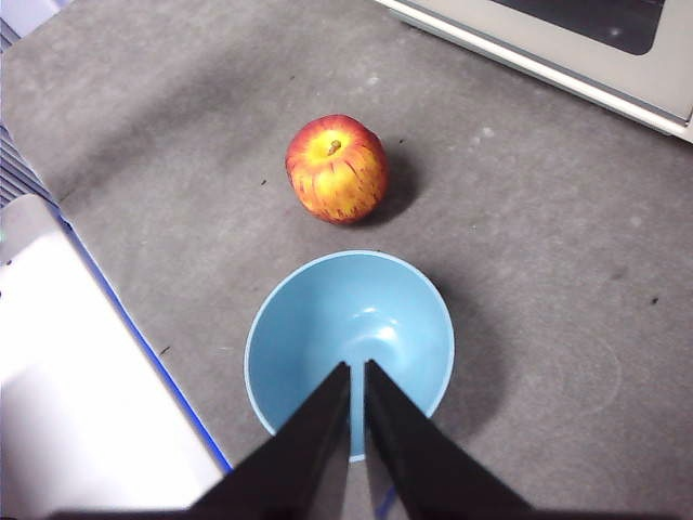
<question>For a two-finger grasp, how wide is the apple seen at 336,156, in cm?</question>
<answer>6.7 cm.</answer>
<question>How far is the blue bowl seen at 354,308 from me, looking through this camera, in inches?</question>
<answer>13.0 in.</answer>
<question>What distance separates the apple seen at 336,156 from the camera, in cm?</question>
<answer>33.2 cm.</answer>
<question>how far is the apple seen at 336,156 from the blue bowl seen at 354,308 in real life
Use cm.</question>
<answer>10.4 cm.</answer>
